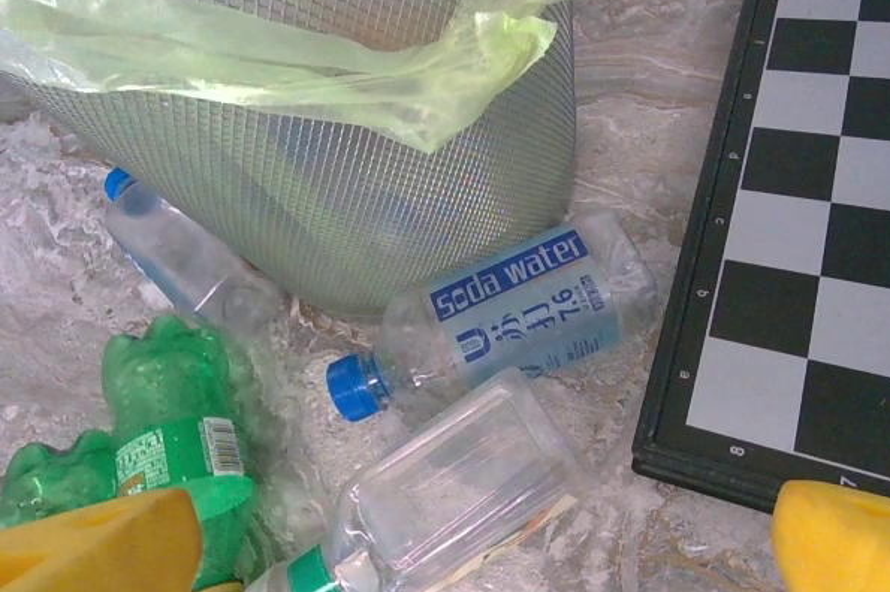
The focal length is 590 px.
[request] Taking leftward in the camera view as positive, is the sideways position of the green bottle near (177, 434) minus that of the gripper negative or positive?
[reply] positive
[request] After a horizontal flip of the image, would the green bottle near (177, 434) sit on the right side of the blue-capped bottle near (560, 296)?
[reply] yes
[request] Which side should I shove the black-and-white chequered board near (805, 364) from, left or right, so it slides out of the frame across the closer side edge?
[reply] left
